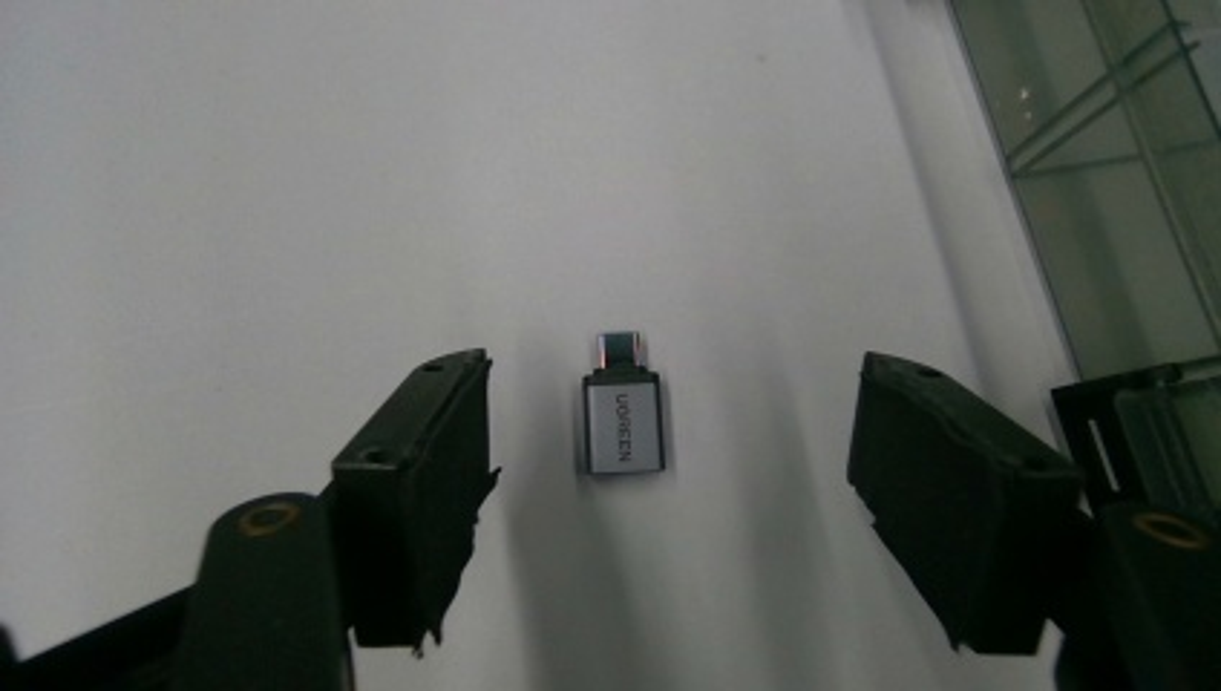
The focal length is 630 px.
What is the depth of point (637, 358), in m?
0.12
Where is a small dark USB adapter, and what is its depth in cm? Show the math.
Position in the image: (626, 447)
Opposite edges: (619, 332), (625, 470)
Size in the image = √((625 − 619)² + (470 − 332)²) = 138 px
Real size ≈ 2.6 cm
Depth = focal length × real size ÷ size in the image = 630 × 2.6 ÷ 138 = 11.9 cm
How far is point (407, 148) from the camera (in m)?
0.13
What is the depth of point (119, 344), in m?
0.12
